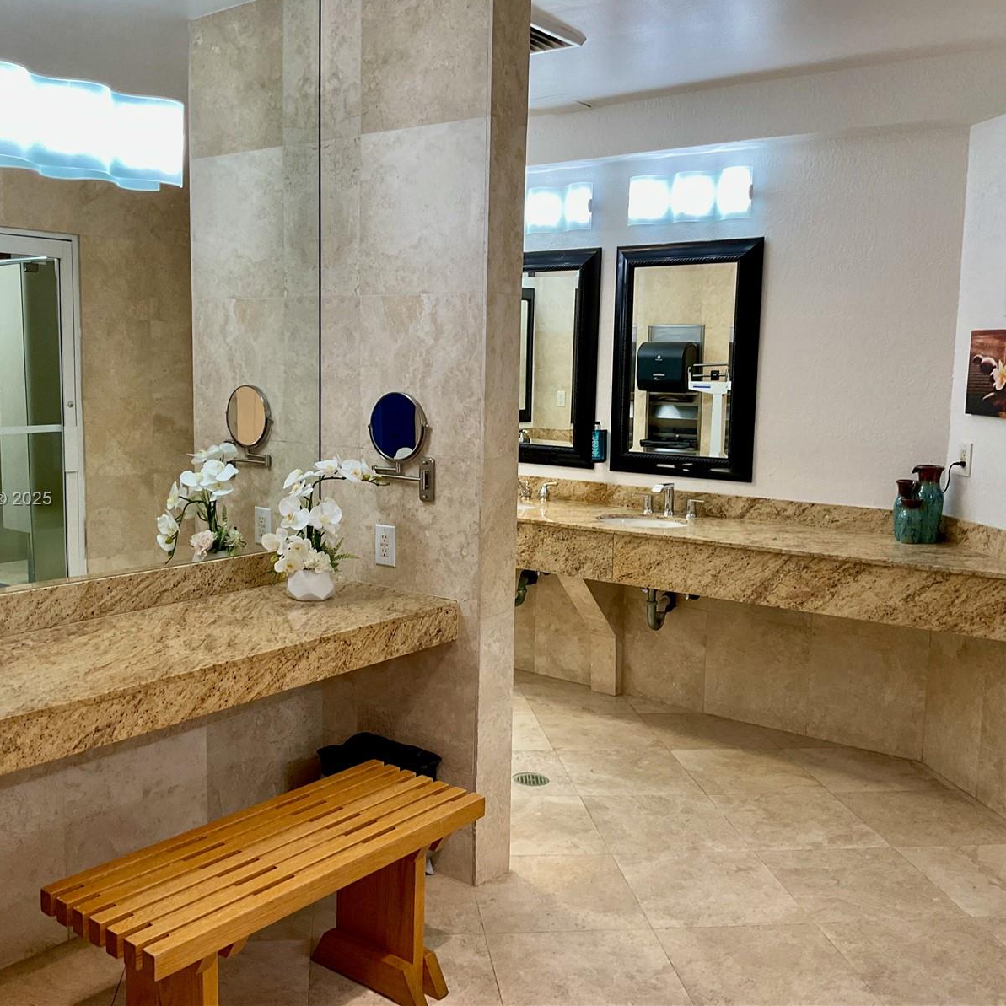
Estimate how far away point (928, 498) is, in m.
4.128
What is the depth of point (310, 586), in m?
3.195
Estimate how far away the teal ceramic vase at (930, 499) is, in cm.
417.8
